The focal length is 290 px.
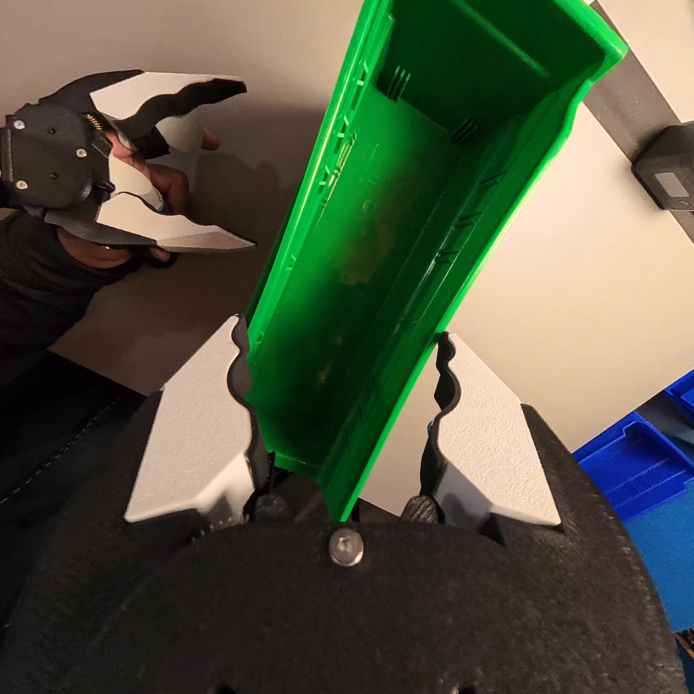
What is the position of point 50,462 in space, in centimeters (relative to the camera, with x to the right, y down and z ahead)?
(-38.1, 14.9, 37.4)

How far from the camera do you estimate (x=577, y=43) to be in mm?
120

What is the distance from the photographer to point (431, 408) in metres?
0.433

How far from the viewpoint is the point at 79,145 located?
0.193 m

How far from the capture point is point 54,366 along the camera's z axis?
0.436 meters

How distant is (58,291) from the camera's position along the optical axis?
283mm

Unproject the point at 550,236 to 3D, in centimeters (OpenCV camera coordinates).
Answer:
(22.9, -12.4, 32.8)

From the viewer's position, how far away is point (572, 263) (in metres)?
0.342

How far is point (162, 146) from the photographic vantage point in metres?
0.234

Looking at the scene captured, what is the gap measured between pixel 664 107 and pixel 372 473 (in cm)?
55.3

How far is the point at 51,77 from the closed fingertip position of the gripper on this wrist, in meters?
0.359

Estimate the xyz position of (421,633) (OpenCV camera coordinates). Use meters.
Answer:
(0.011, 0.041, 0.042)

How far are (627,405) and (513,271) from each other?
11.78 inches

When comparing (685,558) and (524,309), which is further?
(685,558)

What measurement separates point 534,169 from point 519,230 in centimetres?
22.7

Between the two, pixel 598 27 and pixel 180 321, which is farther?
pixel 180 321

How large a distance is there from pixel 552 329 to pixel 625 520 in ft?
1.518

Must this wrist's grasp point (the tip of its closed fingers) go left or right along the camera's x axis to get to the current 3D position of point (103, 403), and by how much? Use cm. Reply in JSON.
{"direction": "left", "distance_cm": 37.2}

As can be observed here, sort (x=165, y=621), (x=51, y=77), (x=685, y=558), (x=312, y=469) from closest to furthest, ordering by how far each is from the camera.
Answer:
(x=165, y=621), (x=312, y=469), (x=51, y=77), (x=685, y=558)

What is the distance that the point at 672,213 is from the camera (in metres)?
0.320

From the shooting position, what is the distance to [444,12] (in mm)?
133

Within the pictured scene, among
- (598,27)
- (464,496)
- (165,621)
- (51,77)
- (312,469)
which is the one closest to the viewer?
(165,621)

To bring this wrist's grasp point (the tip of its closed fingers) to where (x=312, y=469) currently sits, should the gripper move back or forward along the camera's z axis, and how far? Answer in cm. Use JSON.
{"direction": "forward", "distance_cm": 7.5}

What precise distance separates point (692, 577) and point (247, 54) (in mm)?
938

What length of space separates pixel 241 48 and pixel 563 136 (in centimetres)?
28.1

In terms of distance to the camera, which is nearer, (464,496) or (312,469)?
(464,496)

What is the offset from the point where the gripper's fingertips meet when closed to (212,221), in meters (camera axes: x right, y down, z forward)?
(-0.144, -0.121, 0.161)
